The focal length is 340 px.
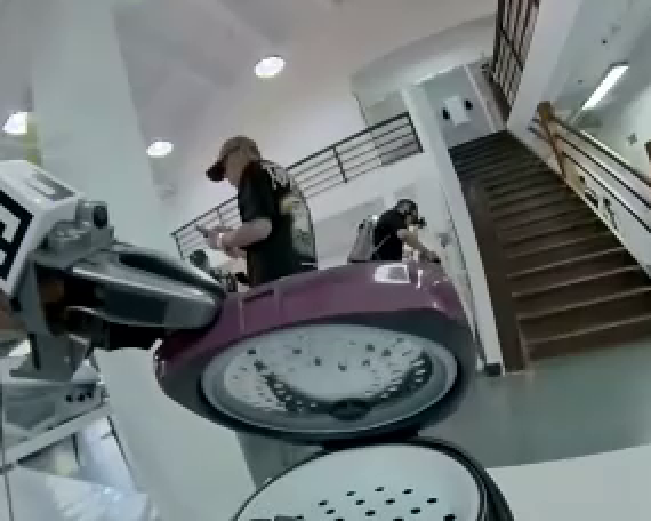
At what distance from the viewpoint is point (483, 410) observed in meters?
1.865

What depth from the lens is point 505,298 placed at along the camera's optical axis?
224.2 centimetres

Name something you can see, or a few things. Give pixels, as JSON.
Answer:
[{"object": "lid", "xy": [320, 364]}, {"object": "perforated inner plate", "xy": [389, 506]}]

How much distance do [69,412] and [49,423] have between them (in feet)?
0.272

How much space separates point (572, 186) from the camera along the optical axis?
3.687m

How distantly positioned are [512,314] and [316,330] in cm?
238.3

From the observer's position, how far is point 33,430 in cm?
62.7

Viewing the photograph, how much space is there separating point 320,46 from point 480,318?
6705mm

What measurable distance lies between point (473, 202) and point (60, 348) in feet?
8.149

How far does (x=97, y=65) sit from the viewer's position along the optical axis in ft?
3.172

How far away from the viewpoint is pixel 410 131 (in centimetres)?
668.8

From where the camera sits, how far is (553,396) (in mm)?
1724

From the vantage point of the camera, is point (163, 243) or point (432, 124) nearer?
point (163, 243)

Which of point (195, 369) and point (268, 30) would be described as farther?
point (268, 30)

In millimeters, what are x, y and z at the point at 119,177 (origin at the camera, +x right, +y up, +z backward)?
(-582, 269, -920)

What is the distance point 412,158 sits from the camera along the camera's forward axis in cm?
650.0

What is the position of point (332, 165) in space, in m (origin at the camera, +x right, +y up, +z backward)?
(0.152, 1.883, -7.051)

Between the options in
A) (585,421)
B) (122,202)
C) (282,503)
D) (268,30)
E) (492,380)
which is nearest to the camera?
(282,503)
